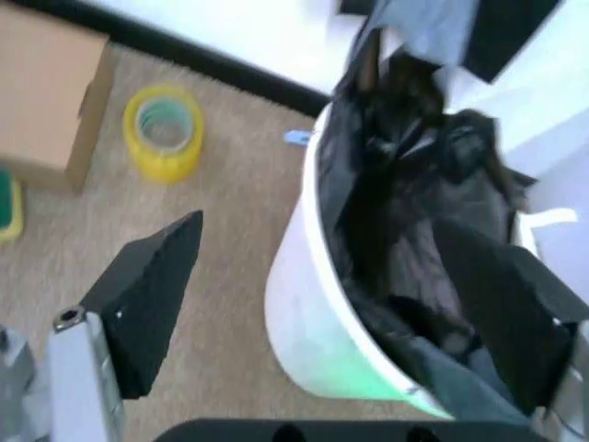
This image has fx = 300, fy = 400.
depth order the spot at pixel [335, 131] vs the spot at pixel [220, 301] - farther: The spot at pixel [220, 301]
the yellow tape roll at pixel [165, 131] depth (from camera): 20.6 inches
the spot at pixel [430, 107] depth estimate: 12.3 inches
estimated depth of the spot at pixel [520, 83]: 22.0 inches
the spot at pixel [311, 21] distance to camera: 19.9 inches
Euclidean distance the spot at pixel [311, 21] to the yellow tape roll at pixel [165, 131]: 11.5 inches
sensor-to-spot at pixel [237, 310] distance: 18.2 inches
